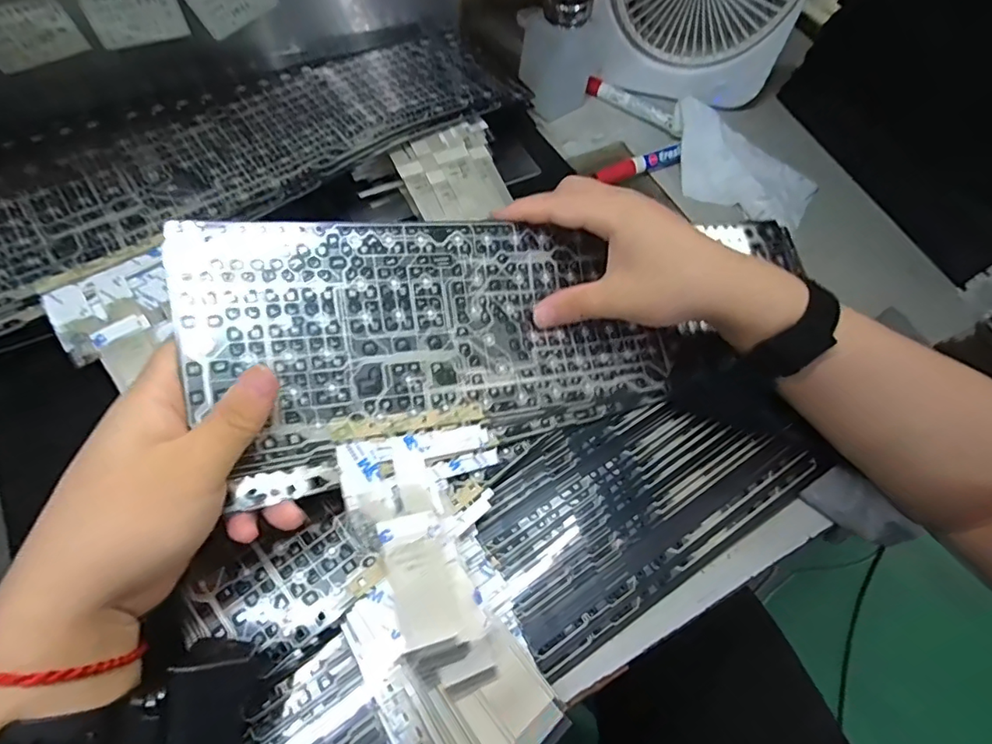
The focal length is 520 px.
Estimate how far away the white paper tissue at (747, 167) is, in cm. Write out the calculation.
Endpoints: (677, 103), (811, 200)
Actual size ≈ 15.8 cm
Size in pixels = √((811 − 677)² + (200 − 103)²) = 165 px
Depth = focal length × actual size / size in pixels = 520 × 15.8 / 165 = 49.8 cm
